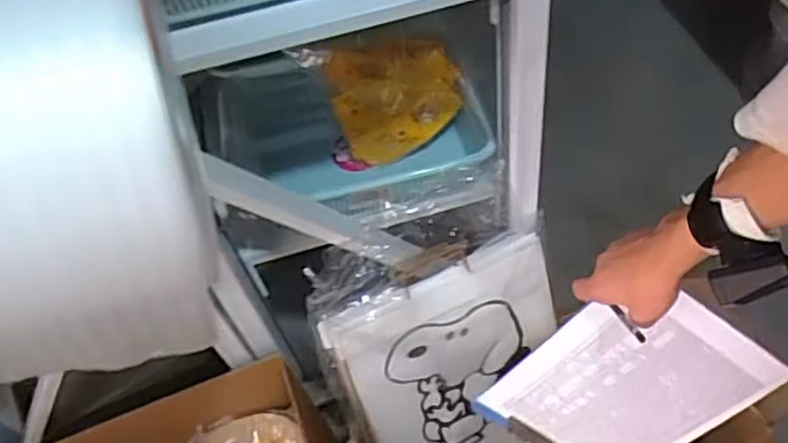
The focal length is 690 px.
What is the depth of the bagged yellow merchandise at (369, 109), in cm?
114.2
